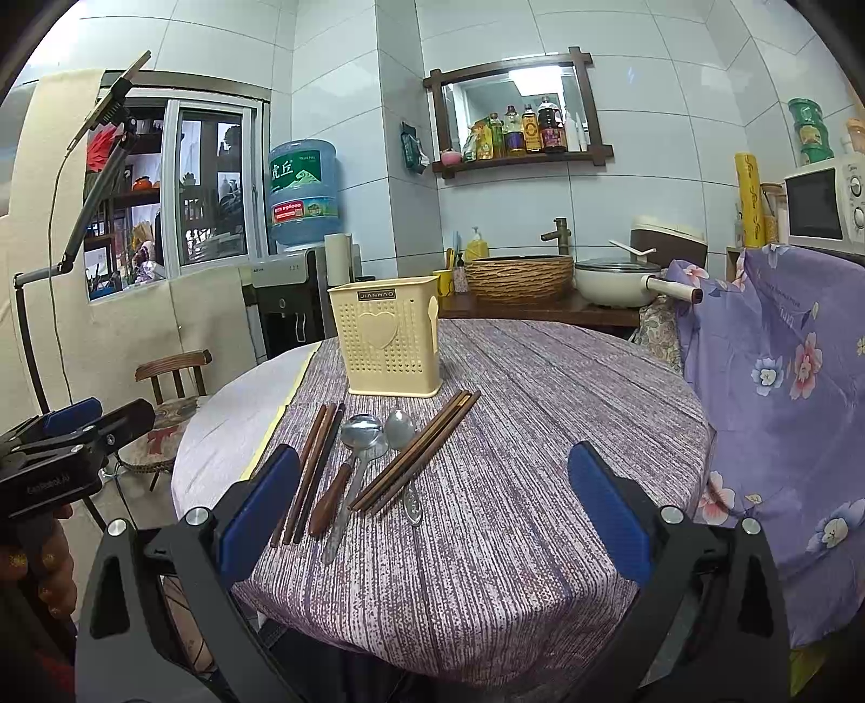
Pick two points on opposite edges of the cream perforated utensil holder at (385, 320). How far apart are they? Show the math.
Real span ≈ 13.7 cm
Opposite edges: (339, 341), (437, 336)
Span in pixels = √((437 − 339)² + (341 − 336)²) = 98 px
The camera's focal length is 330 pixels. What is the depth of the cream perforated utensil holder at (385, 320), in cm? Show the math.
Depth = focal length × real span ÷ span in pixels = 330 × 13.7 ÷ 98 = 46.1 cm
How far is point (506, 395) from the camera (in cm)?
42.7
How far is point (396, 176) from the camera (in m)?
1.10
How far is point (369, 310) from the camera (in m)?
0.42
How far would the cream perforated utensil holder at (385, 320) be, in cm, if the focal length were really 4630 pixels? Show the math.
Depth = focal length × real span ÷ span in pixels = 4630 × 13.7 ÷ 98 = 647.3 cm
